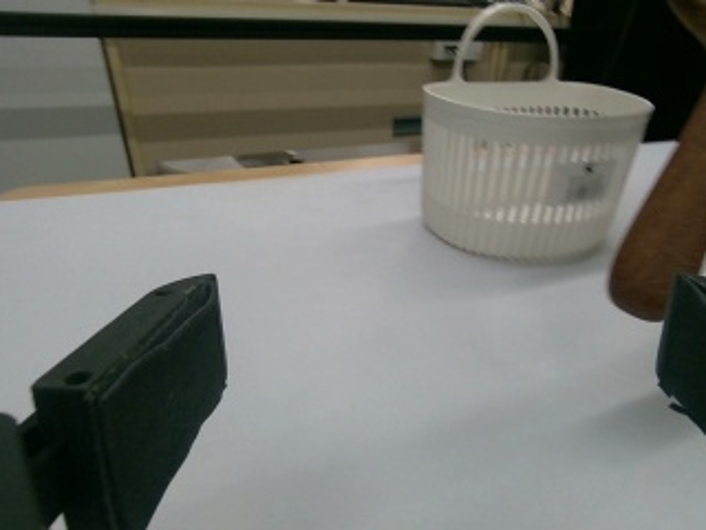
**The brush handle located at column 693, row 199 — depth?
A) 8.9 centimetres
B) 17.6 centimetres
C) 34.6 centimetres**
B) 17.6 centimetres

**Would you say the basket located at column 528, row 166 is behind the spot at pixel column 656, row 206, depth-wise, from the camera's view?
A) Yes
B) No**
A) Yes

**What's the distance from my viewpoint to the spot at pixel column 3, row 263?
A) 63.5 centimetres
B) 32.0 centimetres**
B) 32.0 centimetres

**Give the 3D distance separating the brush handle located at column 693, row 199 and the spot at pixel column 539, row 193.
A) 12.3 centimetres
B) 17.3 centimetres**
A) 12.3 centimetres

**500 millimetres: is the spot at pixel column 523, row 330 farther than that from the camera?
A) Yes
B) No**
B) No

